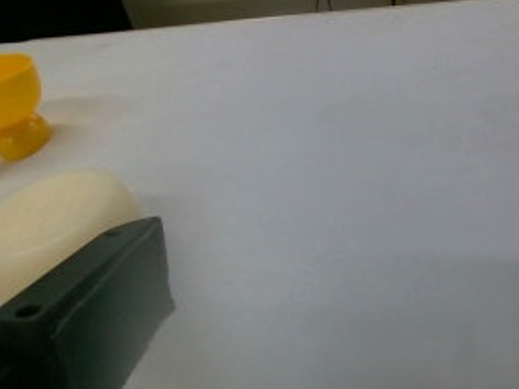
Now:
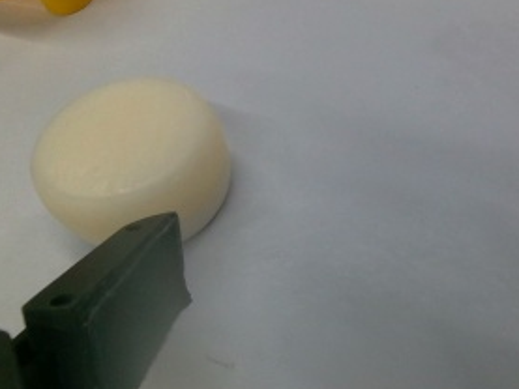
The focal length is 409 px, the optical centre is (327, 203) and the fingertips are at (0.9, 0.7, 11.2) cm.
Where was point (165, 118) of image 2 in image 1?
[81, 191]
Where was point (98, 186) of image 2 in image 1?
[16, 246]
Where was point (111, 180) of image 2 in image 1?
[28, 240]
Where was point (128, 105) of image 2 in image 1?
[50, 189]
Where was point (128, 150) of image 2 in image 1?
[46, 217]
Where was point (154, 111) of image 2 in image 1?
[72, 188]
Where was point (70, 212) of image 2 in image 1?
out of view
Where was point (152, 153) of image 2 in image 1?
[66, 215]
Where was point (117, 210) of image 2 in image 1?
[32, 262]
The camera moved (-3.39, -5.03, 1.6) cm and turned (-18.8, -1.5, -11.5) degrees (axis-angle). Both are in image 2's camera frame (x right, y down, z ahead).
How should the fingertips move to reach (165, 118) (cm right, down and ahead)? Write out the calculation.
In image 1: (81, 191)
Lens distortion: small
With the camera's turn undone = (81, 191) rotated by (18.8, 1.5, 11.5) degrees = (97, -1)
Shift in y = -1 - 118 = -119 px
Pixels from centre = -1 - 203 = -204 px
Depth = (focal length * move down - pixels from centre * move ahead) / shift = (409 * (-5.03) - (-204) * 1.6) / (-119) = (-2057.27 - (-326.4)) / (-119) = -1730.87 / (-119) = 14.5 cm
Right of the camera = (x - centre x) * depth / focal length = (165 - 327) * 14.5 / 409 = -5.7 cm
Down from the camera = (y - centre y) * depth / focal length = (118 - 203) * 14.5 / 409 = -3.0 cm
From the fingertips = (right, down, depth) - fingertips = (-5.7, -3.0, 14.5) - (0.9, 0.7, 11.2) = (-6.6, -3.7, 3.3) cm
Between the fingers? no
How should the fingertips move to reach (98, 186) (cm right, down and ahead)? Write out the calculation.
In image 1: (16, 246)
Lens distortion: small
With the camera's turn undone = (16, 246) rotated by (18.8, 1.5, 11.5) degrees = (30, 47)
Shift in y = 47 - 186 = -139 px
Pixels from centre = 47 - 203 = -156 px
Depth = (focal length * move down - pixels from centre * move ahead) / shift = (409 * (-5.03) - (-156) * 1.6) / (-139) = (-2057.27 - (-249.6)) / (-139) = -1807.67 / (-139) = 13.0 cm
Right of the camera = (x - centre x) * depth / focal length = (98 - 327) * 13.0 / 409 = -7.3 cm
Down from the camera = (y - centre y) * depth / focal length = (186 - 203) * 13.0 / 409 = -0.5 cm
From the fingertips = (right, down, depth) - fingertips = (-7.3, -0.5, 13.0) - (0.9, 0.7, 11.2) = (-8.2, -1.2, 1.8) cm
Between the fingers? no
